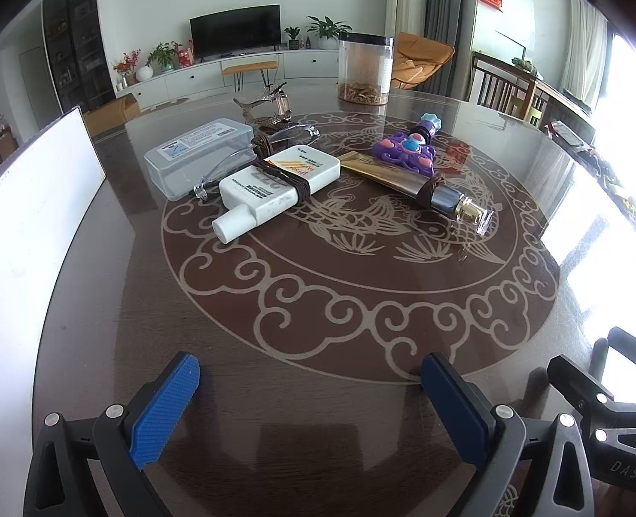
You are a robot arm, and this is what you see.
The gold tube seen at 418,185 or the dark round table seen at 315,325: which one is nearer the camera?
Closer: the dark round table

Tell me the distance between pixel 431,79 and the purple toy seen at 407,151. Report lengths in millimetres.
Approximately 2690 millimeters.

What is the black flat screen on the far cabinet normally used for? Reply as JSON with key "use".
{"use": "watching TV"}

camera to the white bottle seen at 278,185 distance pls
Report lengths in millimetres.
The camera is 177 millimeters from the white bottle seen at 278,185.

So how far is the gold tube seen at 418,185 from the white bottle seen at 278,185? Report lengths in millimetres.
Around 103 millimeters.

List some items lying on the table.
Clear plastic box, white bottle, gold tube, purple toy, jar

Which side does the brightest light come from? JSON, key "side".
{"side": "right"}

